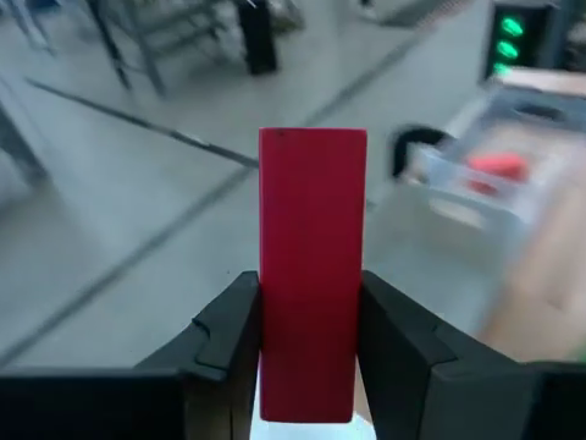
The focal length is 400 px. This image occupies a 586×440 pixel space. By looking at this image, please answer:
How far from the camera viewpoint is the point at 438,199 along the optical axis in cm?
43.8

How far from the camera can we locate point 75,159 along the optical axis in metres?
2.76

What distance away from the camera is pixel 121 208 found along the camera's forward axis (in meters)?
2.20

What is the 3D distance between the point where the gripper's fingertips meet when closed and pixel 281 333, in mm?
15

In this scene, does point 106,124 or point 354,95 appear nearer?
point 354,95

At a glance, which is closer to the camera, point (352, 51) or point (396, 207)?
point (396, 207)

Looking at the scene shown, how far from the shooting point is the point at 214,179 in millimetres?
2281

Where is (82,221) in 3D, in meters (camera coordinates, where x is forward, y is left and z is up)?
(2.161, 1.191, -0.011)

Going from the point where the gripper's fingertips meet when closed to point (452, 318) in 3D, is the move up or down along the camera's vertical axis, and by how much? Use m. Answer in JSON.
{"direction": "down", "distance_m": 0.075}

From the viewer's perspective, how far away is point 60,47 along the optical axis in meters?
4.89

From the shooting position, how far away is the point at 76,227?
2.13 m

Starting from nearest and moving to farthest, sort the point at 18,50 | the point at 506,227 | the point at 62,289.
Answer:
the point at 506,227 < the point at 62,289 < the point at 18,50

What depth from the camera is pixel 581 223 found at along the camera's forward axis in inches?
18.39

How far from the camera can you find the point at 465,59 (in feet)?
9.91

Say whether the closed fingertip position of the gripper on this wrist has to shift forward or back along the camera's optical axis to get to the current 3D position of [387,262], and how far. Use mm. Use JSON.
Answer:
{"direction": "forward", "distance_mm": 351}

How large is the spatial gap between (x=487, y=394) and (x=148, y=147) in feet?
9.56

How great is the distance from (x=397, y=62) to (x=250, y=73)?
127.1 cm

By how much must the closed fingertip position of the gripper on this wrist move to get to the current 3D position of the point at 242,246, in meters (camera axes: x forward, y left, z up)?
(1.698, 0.240, -0.101)

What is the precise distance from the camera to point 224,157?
2482mm

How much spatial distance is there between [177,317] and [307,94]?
2.06 meters

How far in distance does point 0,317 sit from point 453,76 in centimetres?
308.0

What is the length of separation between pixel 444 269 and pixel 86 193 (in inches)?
95.94

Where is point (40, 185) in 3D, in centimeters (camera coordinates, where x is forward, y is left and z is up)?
(256.3, 170.4, 23.5)

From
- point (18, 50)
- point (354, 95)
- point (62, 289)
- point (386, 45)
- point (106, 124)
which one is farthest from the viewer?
point (18, 50)

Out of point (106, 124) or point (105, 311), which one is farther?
point (106, 124)

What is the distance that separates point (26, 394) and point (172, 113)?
135.12 inches

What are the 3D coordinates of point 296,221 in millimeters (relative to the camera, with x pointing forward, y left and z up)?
(95, -1, 0)
